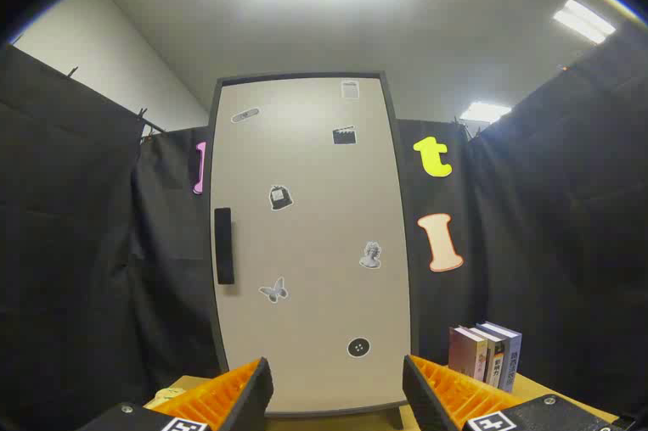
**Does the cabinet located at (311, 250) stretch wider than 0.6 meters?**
no

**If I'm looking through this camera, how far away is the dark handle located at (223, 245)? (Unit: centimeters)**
41.2

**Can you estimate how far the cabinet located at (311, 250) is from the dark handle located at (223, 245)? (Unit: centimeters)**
14.1

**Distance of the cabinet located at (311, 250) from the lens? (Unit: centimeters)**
44.4

